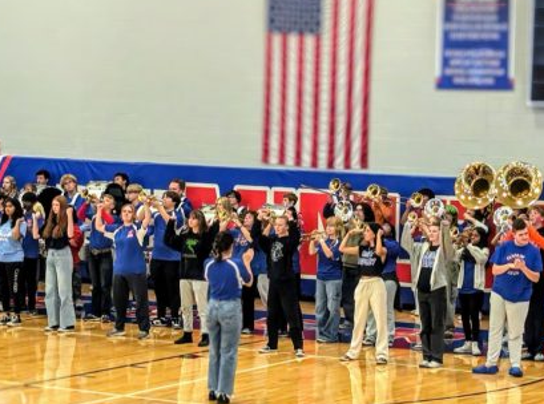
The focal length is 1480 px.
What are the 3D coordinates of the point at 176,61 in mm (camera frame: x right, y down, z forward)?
(-1592, -2333, 24669)

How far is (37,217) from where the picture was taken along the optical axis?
2059cm

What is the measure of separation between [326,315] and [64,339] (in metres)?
3.45

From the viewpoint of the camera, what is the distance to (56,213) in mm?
19900

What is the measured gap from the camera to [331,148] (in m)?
23.5

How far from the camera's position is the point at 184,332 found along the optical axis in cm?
1919

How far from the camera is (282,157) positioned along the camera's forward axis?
23916 mm

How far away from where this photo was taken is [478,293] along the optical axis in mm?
18818

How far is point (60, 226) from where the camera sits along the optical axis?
19834mm

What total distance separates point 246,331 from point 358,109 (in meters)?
4.82

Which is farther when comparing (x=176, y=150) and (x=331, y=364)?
(x=176, y=150)

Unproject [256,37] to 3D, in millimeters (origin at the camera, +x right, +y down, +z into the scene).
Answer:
(-258, -2663, 24039)

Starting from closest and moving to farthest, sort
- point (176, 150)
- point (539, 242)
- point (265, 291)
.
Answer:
point (539, 242)
point (265, 291)
point (176, 150)

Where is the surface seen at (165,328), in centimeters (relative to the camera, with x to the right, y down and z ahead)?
(-147, 176, 2048)

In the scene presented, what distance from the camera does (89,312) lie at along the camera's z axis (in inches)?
857

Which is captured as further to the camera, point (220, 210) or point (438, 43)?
point (438, 43)

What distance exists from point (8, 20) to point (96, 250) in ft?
22.2

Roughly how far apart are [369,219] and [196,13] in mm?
6732

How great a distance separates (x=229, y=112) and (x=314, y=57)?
180 centimetres

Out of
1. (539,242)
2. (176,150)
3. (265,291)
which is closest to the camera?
(539,242)

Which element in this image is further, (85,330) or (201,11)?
(201,11)

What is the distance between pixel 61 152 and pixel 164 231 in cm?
598

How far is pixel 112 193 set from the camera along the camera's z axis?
22.7 metres
